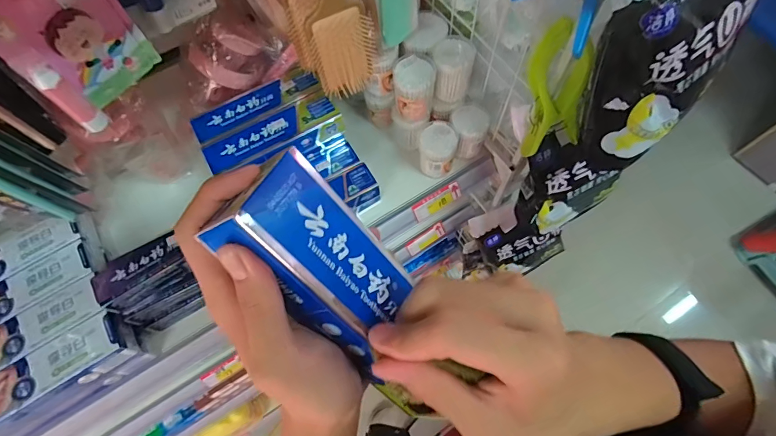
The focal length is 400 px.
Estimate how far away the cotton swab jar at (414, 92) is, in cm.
58.3
